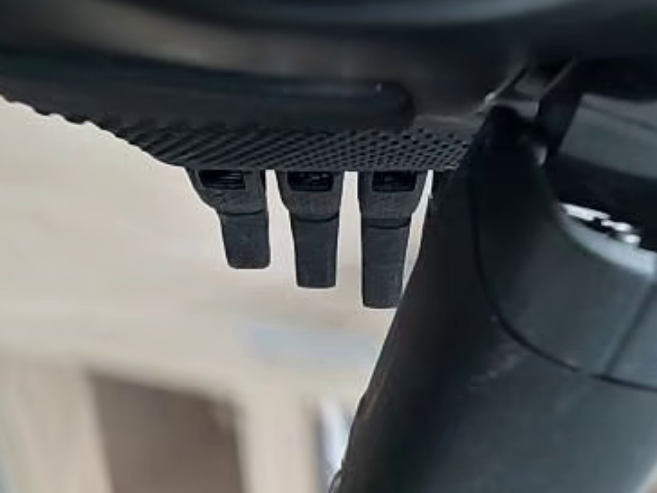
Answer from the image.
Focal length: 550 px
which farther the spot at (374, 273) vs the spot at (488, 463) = The spot at (374, 273)
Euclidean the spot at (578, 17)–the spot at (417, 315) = 3.6 cm
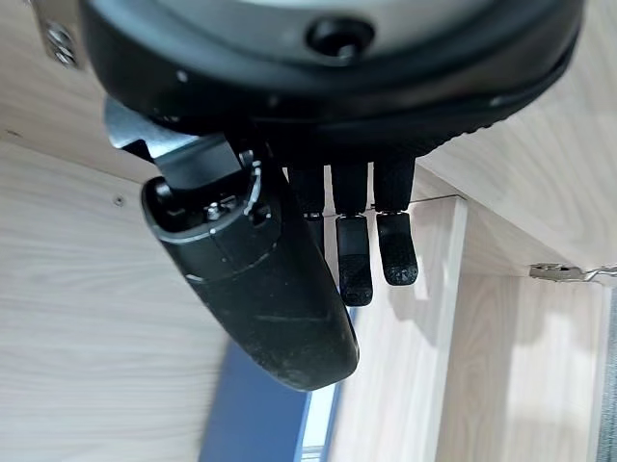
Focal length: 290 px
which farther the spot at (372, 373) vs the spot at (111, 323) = The spot at (111, 323)
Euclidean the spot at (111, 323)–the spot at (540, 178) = 46.1 cm
